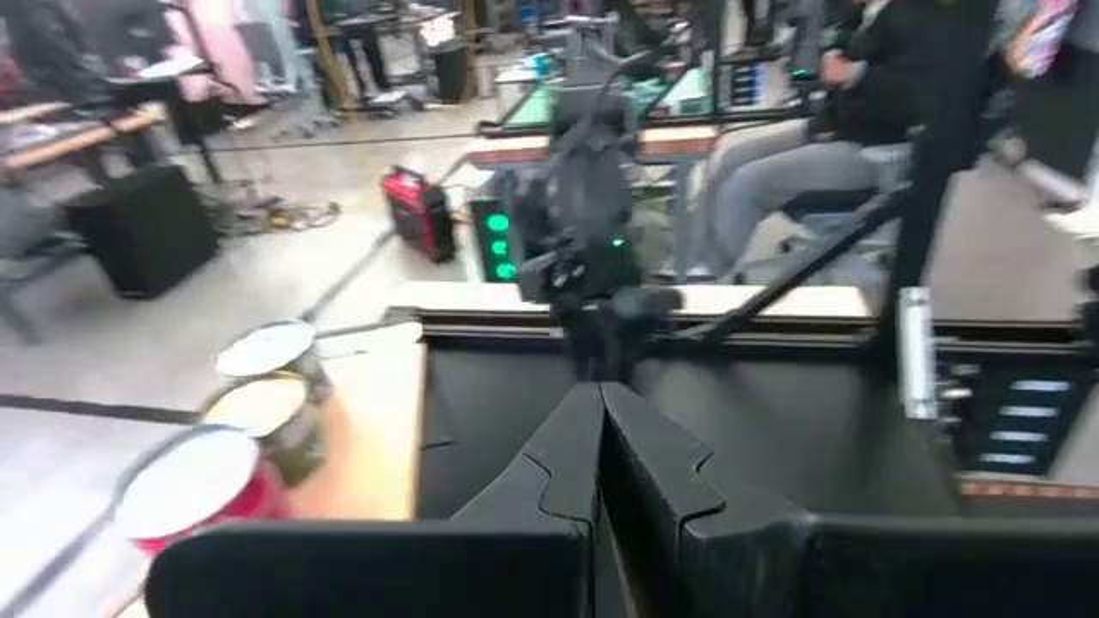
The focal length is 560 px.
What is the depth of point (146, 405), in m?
2.266
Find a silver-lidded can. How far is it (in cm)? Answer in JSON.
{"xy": [272, 349], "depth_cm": 52.0}
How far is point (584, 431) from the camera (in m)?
0.081
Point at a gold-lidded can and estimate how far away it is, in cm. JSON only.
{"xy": [265, 405], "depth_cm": 45.3}
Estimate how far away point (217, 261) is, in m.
3.419
